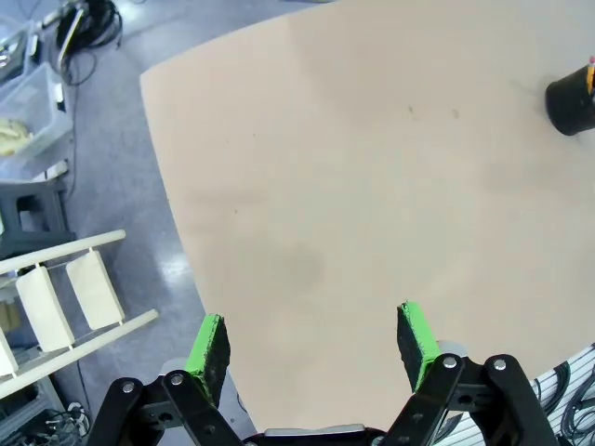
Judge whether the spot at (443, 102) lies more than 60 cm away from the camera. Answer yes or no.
no
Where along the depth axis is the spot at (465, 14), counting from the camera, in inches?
13.9 in
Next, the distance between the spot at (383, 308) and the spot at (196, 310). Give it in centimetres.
111.8 cm
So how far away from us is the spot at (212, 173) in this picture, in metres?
0.398 m
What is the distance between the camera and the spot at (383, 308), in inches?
15.5 in
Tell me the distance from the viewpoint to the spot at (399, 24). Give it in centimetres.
36.2 cm
